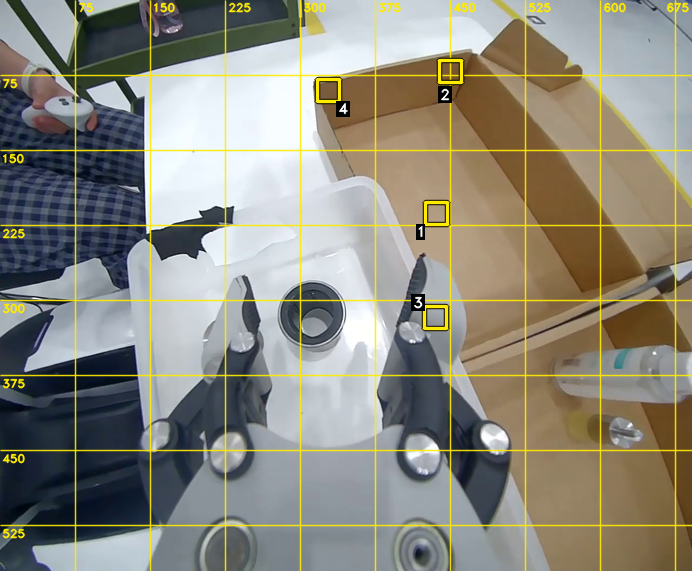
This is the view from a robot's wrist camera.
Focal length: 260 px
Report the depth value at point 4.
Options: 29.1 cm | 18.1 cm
29.1 cm

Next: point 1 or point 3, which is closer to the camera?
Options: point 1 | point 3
point 3

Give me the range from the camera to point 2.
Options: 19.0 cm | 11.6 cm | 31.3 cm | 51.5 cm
31.3 cm

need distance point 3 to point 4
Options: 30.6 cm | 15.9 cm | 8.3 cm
30.6 cm

